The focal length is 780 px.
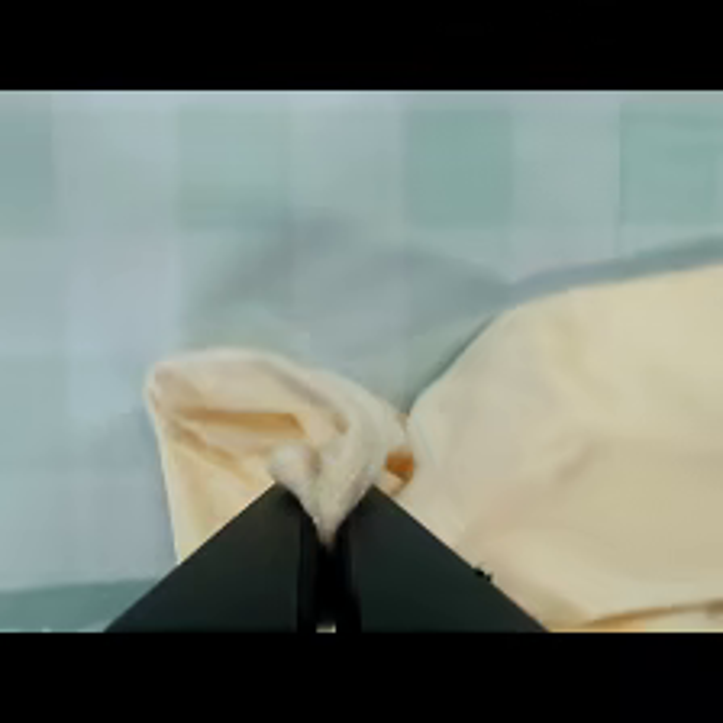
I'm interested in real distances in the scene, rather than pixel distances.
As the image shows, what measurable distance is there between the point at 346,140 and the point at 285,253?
4.4cm

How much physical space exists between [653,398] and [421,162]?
0.374ft

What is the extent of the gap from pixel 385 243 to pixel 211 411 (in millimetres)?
84

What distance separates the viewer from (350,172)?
26.7cm

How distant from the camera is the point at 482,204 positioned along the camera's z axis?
0.898 feet

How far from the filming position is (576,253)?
0.919ft

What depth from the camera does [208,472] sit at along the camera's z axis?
0.257 meters

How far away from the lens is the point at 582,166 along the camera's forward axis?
0.907ft

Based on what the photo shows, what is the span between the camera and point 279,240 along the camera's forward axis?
0.875ft

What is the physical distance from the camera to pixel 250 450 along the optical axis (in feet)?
0.842

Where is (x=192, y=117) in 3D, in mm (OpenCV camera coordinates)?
(-48, -86, 259)

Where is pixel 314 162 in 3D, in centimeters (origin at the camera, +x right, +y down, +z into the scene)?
(-0.8, -7.2, 26.5)

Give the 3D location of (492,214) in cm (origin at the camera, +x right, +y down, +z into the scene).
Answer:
(5.5, -5.6, 27.5)

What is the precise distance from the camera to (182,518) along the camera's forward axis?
25.7cm

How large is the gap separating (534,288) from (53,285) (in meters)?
0.167

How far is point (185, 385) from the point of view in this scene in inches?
10.19

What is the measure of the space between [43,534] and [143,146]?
5.41 inches

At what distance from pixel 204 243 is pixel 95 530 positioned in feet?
0.352
